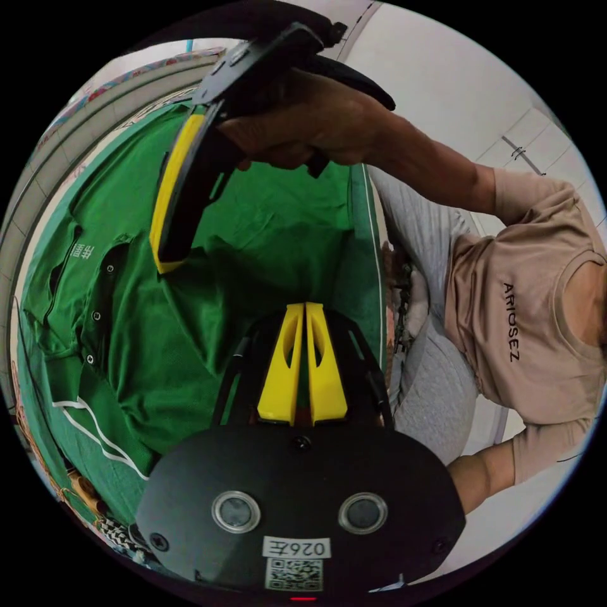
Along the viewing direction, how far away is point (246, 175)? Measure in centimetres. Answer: Point (246, 175) sits about 27 cm away.
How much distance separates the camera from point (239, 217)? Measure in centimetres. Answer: I'd say 24 cm.
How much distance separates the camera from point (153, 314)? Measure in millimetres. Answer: 171 mm or so.
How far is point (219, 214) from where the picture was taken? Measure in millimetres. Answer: The camera is 236 mm from point (219, 214).
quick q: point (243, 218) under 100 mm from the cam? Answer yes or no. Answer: No
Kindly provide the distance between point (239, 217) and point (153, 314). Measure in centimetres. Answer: Roughly 19 cm in a straight line.
